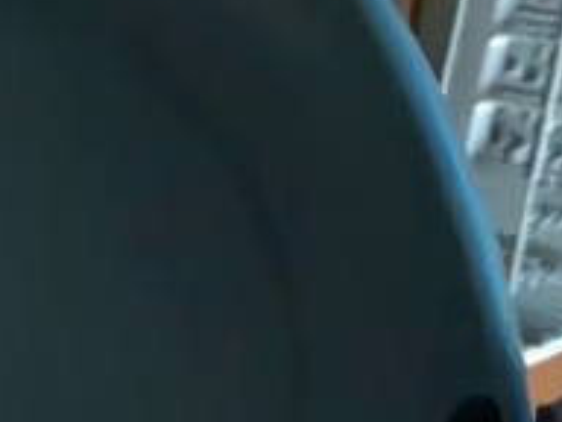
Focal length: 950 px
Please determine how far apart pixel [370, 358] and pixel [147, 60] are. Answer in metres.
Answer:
0.050 metres
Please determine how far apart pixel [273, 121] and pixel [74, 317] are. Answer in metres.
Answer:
0.048 metres
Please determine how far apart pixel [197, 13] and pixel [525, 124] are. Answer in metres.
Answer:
0.426 metres
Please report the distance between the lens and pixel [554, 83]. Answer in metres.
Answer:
0.515 metres
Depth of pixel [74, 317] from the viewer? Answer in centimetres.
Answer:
15.2 centimetres
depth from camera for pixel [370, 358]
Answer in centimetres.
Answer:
12.5 centimetres
